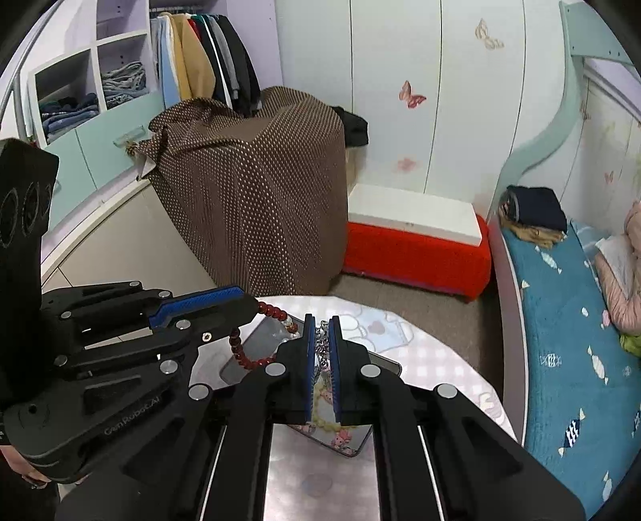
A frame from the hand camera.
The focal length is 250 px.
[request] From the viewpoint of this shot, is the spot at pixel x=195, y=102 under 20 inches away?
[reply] No
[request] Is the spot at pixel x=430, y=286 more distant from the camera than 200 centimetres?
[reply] No
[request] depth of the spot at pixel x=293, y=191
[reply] Roughly 65.2 centimetres
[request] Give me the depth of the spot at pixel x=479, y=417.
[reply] Roughly 5.1 centimetres
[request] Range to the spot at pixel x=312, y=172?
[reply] Roughly 70.5 centimetres
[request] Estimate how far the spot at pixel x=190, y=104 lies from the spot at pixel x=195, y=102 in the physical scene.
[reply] Roughly 2.4 centimetres
